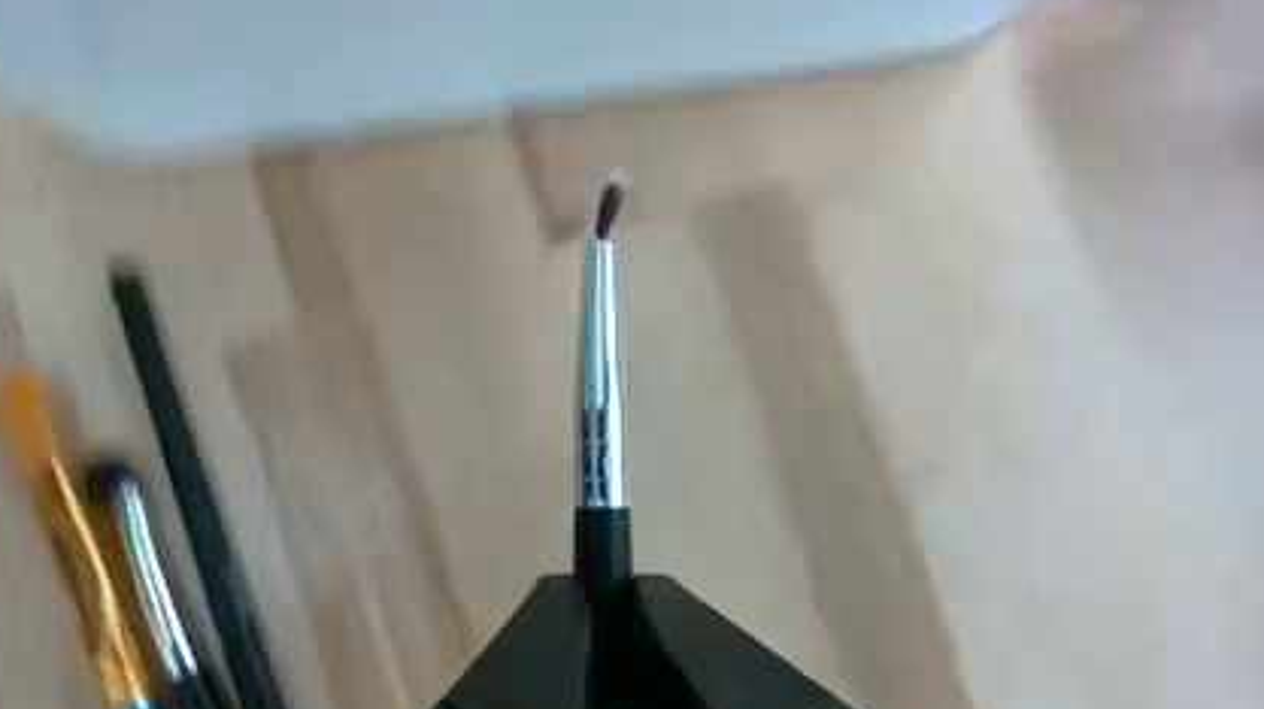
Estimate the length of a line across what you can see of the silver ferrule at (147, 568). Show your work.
Physical size ~ 3.2 cm
Edge pixels: (120, 483), (182, 676)
Apparent size = sqrt((182 - 120)**2 + (676 - 483)**2) = 203 px
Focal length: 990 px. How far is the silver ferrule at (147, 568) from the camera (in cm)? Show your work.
Distance = focal length * physical size / apparent size = 990 * 3.2 / 203 = 15.6 cm
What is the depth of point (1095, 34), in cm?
17.2
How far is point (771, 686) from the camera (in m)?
0.08
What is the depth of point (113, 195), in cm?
16.3
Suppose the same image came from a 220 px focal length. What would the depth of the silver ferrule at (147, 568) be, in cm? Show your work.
Distance = focal length * physical size / apparent size = 220 * 3.2 / 203 = 3.5 cm
